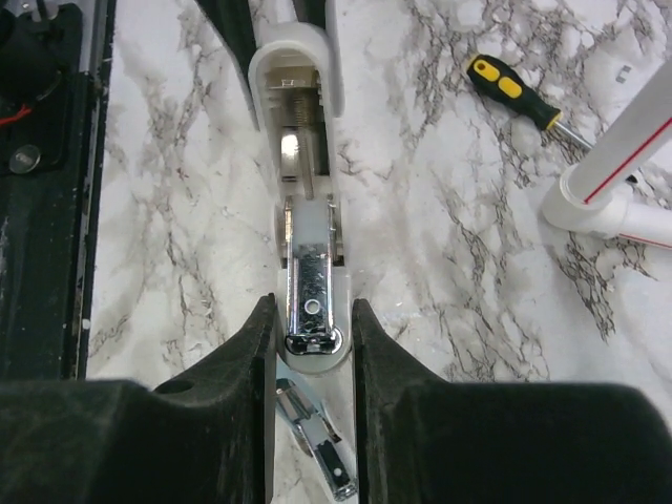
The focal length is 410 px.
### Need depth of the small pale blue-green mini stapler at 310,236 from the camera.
Around 14.8 centimetres.

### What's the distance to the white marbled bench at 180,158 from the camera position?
Around 36.4 centimetres.

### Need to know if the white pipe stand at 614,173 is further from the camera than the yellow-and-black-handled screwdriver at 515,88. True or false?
False.

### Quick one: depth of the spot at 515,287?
Around 29.4 centimetres.

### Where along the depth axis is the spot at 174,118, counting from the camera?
Around 37.9 centimetres.

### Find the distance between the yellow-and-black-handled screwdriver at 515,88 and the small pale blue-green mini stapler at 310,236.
Around 25.9 centimetres.

